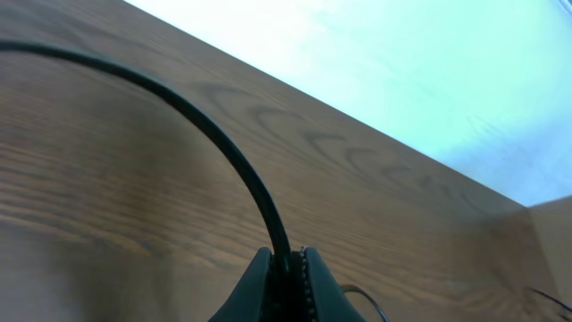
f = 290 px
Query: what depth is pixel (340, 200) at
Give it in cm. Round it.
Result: That's 51 cm.
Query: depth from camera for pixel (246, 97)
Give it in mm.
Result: About 491 mm.
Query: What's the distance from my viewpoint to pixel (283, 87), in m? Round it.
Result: I'd say 0.55 m.
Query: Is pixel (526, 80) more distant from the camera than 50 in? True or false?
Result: False.
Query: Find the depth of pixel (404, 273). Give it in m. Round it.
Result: The depth is 0.52 m.
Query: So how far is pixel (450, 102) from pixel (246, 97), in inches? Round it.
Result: approx 16 in
